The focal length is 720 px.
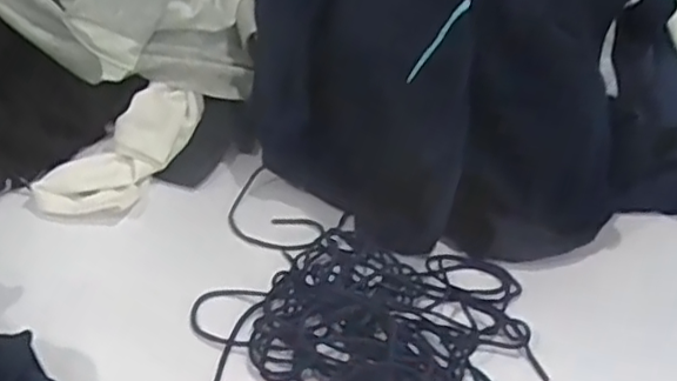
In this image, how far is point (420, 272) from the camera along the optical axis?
0.741 meters

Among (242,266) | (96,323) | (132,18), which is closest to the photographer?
(96,323)

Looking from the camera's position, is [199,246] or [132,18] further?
[132,18]

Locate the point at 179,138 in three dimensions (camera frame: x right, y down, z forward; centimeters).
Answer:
(-18.6, -6.1, 83.6)

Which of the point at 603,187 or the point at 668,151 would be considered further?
the point at 668,151

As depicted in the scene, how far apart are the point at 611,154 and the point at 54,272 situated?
59.1 cm

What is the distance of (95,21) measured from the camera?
81.3 centimetres

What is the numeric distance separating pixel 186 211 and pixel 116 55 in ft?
0.636

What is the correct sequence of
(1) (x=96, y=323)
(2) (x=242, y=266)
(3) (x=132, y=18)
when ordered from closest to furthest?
(1) (x=96, y=323) → (2) (x=242, y=266) → (3) (x=132, y=18)

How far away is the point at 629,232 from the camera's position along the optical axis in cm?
85.0

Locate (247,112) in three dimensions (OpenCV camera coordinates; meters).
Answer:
(-0.112, -0.096, 0.881)

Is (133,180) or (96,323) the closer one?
(96,323)

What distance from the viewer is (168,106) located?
829 millimetres

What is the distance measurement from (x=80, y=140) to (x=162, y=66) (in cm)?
13.0

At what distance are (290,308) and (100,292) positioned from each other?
182 millimetres

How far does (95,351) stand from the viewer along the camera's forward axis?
2.023 ft

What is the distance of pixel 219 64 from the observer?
89.1 cm

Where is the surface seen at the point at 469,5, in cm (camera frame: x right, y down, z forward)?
(13.7, -19.4, 76.1)

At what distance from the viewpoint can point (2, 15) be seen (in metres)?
0.816

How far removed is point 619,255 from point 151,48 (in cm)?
59.2

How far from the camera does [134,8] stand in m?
0.821

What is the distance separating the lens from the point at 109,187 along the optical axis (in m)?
0.792

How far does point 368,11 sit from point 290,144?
0.194 metres
